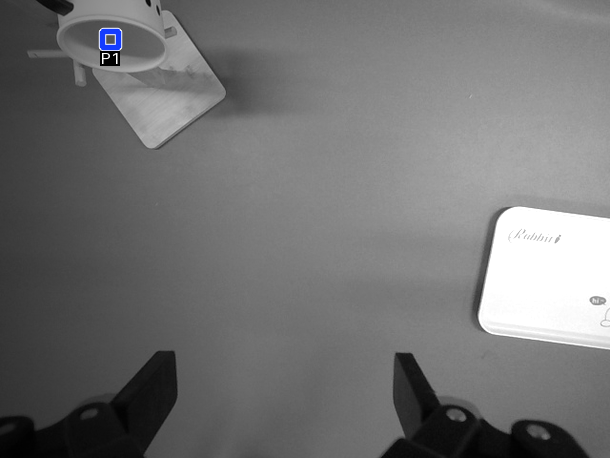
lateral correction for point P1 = left
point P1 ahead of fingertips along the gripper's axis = 22.8 cm
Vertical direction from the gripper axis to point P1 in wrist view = up
